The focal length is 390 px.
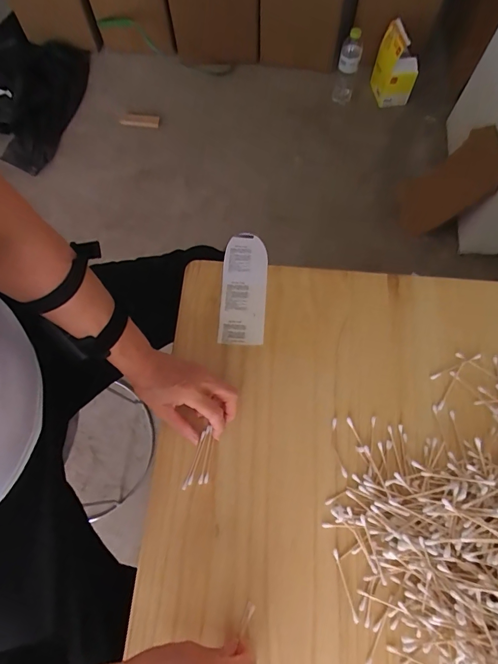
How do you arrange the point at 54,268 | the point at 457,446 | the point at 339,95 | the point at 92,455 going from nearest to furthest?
the point at 54,268 → the point at 457,446 → the point at 92,455 → the point at 339,95

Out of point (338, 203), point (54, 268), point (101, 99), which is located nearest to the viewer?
point (54, 268)

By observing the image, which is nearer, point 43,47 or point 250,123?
point 250,123

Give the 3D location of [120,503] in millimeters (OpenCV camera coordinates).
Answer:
(-294, 392, 897)

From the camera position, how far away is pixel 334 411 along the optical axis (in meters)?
0.49

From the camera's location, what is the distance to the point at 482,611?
0.38m

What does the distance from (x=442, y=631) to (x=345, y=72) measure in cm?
129.8

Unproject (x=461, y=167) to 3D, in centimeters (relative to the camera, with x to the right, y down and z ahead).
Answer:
(55.1, -42.7, 102.0)

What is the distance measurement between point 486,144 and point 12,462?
3.755 feet

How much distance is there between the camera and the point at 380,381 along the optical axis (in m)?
0.50

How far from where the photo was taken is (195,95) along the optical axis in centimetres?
127.8

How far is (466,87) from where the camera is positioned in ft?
2.97

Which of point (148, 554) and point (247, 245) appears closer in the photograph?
point (148, 554)

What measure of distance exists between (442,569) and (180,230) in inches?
42.81

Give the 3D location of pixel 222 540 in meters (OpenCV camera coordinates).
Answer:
(-0.030, 0.236, 0.444)

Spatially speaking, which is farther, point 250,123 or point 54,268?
point 250,123

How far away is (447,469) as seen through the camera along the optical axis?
44.4cm

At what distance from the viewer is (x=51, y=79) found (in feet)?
4.74

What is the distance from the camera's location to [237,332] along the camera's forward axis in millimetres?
526

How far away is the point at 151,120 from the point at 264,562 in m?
1.32

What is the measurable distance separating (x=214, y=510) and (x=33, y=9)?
1.72 metres

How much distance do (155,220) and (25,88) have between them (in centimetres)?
65.2

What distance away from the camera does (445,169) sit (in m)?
1.06
